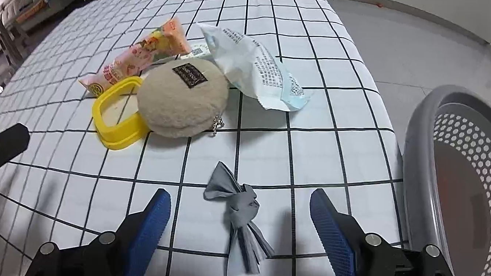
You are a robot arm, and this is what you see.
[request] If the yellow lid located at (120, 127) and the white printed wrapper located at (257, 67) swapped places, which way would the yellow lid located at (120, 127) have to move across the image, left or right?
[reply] right
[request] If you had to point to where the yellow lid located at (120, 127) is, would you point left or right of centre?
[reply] left
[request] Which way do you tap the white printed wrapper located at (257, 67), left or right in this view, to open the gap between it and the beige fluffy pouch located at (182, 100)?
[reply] right
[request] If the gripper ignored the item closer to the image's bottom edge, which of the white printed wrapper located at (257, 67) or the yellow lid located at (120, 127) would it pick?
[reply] the white printed wrapper
